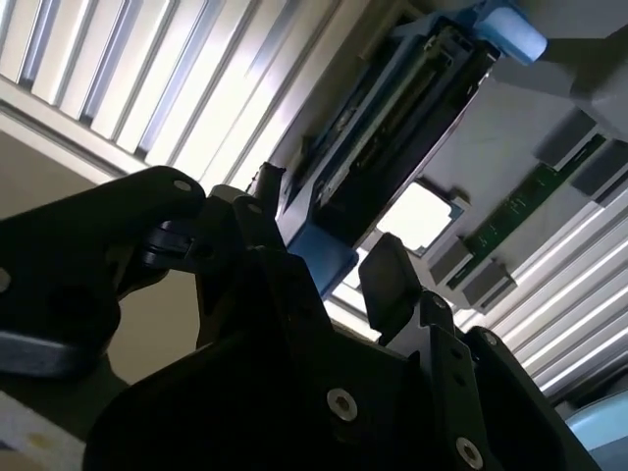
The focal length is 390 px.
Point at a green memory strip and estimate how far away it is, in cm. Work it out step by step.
Position in the image: (544, 181)
Edges: (510, 195), (530, 215)
Size in the image = √((530 − 510)² + (215 − 195)²) = 28 px
Physical size ≈ 1.9 cm
Depth = focal length × physical size ÷ size in the image = 390 × 1.9 ÷ 28 = 26.5 cm
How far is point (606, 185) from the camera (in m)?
0.24
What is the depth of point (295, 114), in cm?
26.2
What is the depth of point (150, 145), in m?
0.28
